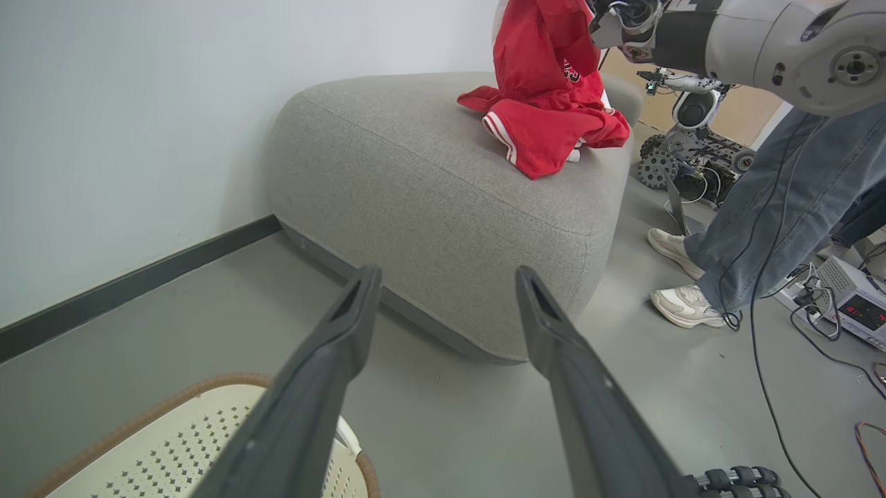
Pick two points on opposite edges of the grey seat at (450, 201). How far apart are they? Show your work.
Real size ≈ 53.5 cm
Endpoints: (276, 120), (602, 272)
Size in the image = sqrt((602 - 276)^2 + (272 - 120)^2) = 360 px
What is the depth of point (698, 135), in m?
1.68
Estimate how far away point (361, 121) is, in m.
0.47
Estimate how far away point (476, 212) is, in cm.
43.1
